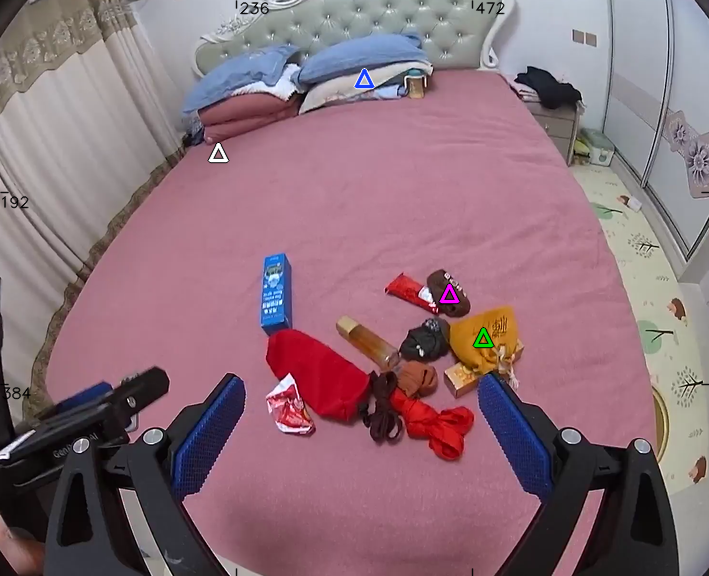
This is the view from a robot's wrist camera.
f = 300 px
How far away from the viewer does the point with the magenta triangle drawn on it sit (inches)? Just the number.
18.4

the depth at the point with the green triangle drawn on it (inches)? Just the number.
14.3

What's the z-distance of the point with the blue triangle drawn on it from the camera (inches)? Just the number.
44.8

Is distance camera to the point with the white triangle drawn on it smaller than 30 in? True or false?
False

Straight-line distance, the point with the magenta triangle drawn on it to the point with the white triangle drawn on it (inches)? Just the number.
54.3

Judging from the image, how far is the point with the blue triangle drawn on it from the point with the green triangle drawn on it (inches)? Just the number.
51.9

